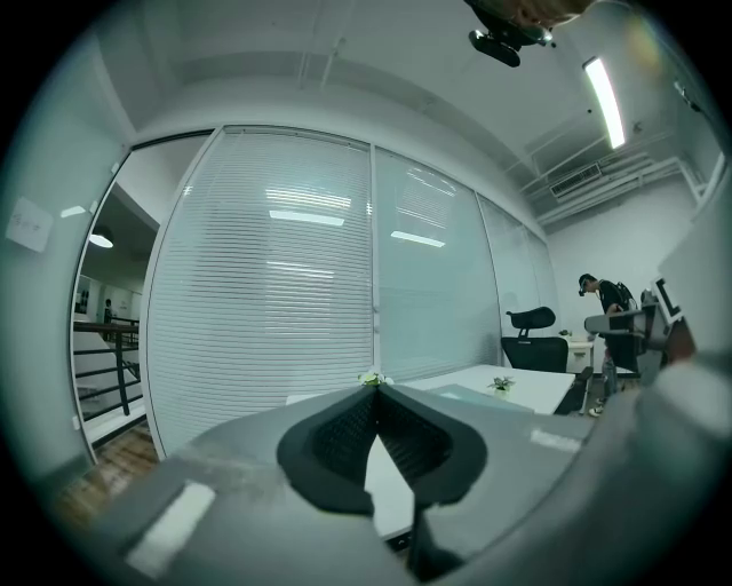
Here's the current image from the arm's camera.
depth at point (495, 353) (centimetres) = 110.5
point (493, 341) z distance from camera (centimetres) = 111.0
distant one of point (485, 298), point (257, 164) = point (485, 298)
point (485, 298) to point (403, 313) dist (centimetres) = 73.9
